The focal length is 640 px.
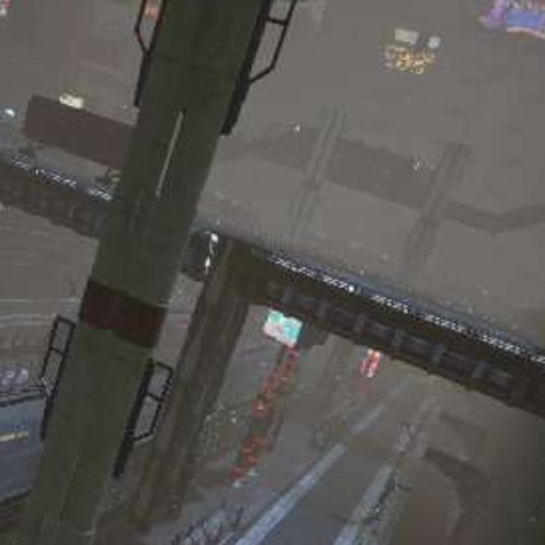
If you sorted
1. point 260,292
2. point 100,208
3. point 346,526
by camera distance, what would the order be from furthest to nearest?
1. point 346,526
2. point 100,208
3. point 260,292

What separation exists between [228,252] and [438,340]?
786 cm

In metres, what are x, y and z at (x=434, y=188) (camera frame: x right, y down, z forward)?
(17.03, -8.21, 73.54)

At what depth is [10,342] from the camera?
41780 mm

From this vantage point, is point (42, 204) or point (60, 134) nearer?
point (42, 204)

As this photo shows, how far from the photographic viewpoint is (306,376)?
70719 millimetres

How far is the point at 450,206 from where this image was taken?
7365cm

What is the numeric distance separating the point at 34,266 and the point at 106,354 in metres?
42.1

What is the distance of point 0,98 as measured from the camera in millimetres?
61363

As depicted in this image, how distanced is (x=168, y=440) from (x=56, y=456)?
25.1 ft

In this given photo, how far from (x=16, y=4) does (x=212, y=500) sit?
5032 centimetres

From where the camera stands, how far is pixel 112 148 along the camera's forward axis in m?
31.1

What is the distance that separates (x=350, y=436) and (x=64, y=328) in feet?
81.5

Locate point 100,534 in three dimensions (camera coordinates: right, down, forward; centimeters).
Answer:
(-659, 1000, 2260)

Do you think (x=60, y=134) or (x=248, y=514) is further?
(x=60, y=134)

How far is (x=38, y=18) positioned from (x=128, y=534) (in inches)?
2141

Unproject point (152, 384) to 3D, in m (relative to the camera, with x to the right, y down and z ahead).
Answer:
(-6.00, 5.63, 30.80)

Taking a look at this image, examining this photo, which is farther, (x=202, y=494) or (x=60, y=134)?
(x=60, y=134)

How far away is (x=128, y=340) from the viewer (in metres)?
15.6

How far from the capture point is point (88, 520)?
15.9 meters

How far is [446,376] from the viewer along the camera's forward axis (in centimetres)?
2133

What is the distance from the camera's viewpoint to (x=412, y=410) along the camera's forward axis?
6731cm

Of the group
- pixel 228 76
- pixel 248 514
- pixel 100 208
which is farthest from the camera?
pixel 248 514
